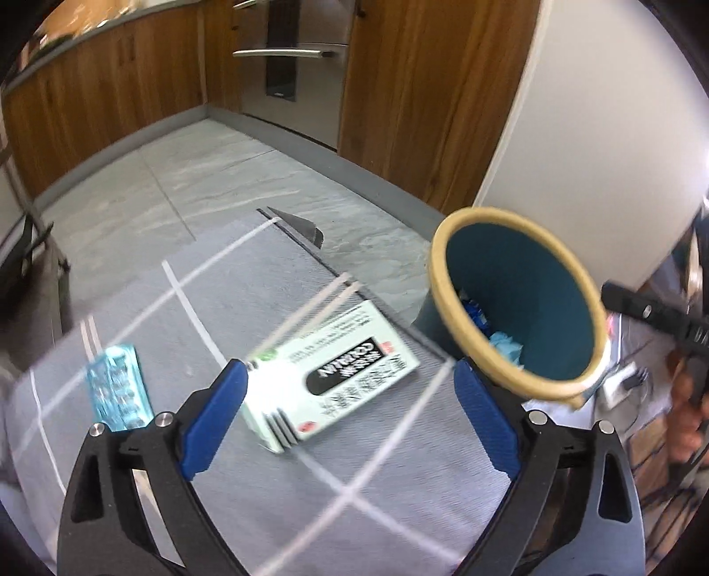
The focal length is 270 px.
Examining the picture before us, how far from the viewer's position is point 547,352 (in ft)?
1.09

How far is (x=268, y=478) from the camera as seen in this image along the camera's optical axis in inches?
6.08

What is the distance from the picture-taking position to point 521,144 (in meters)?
0.29

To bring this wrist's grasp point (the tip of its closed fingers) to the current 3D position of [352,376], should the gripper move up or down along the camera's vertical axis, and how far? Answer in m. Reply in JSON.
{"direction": "down", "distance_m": 0.026}

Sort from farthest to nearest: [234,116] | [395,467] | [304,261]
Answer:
1. [234,116]
2. [304,261]
3. [395,467]

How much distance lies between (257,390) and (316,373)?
0.147 feet

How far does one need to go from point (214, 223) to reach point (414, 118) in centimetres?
54.4

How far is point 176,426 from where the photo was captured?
6.1cm

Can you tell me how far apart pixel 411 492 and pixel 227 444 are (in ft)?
0.46

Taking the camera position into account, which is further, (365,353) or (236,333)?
(236,333)

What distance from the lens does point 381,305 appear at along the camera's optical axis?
0.826 feet

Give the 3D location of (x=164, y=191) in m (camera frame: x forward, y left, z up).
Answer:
(0.717, 0.631, 0.336)

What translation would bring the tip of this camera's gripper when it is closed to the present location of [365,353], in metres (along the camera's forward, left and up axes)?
(0.069, -0.011, -0.012)

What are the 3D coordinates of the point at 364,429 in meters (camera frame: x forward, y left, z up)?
(0.184, -0.010, -0.103)

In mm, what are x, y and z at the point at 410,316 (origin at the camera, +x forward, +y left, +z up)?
(536, -118, -50)

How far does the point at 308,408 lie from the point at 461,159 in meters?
0.52

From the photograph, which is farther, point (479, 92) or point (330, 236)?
point (330, 236)

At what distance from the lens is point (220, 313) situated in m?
0.23

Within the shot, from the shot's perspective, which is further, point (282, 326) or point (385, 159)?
point (385, 159)

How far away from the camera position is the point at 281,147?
0.88m

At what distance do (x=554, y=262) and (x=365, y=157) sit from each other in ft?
1.68

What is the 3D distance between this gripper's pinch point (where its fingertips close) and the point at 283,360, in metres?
0.08

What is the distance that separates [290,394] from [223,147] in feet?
3.61

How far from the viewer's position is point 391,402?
198mm

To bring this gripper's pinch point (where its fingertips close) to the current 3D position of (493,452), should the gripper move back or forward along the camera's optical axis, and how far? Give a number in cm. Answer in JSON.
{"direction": "back", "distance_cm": 6.2}

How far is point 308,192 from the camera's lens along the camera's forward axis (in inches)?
29.20

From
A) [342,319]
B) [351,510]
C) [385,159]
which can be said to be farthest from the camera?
[385,159]
